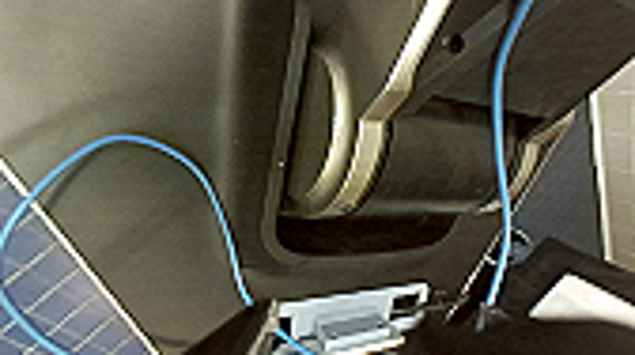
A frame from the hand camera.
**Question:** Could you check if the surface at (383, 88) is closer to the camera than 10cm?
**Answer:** no

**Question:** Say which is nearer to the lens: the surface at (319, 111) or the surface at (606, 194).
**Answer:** surface at (319, 111)

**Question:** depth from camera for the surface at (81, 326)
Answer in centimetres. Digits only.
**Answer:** 56.8

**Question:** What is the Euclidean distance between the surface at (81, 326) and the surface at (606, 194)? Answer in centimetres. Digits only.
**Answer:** 163.8

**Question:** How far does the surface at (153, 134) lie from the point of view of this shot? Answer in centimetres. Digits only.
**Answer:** 22.6

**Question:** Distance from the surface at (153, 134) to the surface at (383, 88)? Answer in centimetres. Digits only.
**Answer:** 15.2

